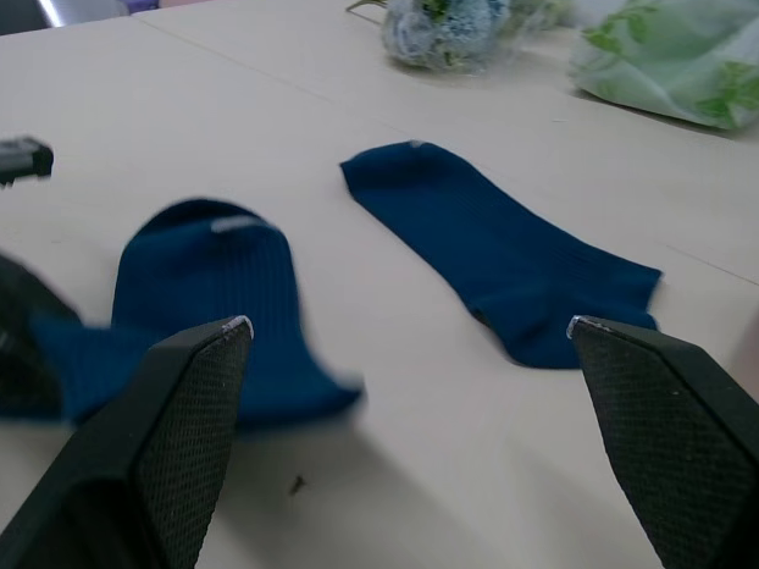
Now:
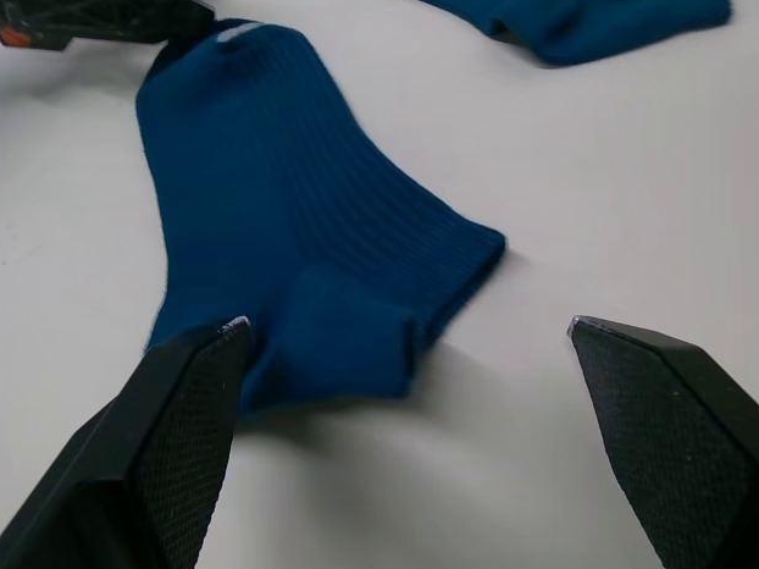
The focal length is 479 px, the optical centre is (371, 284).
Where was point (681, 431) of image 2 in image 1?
on the gripper
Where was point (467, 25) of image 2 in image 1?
[459, 297]
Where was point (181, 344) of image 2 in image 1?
on the gripper
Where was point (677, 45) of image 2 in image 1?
hidden
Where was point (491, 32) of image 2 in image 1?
[478, 313]
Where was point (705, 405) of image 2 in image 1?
on the gripper
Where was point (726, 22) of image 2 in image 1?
hidden
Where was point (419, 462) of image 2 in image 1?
out of view
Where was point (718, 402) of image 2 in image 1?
on the gripper
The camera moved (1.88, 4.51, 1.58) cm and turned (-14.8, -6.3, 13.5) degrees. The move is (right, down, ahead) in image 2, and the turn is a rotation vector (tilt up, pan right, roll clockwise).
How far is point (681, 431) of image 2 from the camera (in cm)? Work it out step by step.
In image 1: it moves with the camera, so can't triangulate
Depth by eye ≈ 6.7 cm
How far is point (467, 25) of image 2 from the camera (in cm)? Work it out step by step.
In image 1: (459, 297)
Lens distortion: small
With the camera's turn undone = (459, 297) rotated by (14.8, 6.3, -13.5) degrees = (504, 142)
Parallax in y = 142 - 25 = 117 px
Pixels from centre = 142 - 284 = -142 px
Depth = (focal length · move down - pixels from centre · move ahead) / parallax = (479 · 4.51 - (-142) · 1.58) / 117 = (2160.29 - (-224.36)) / 117 = 2384.65 / 117 = 20.4 cm
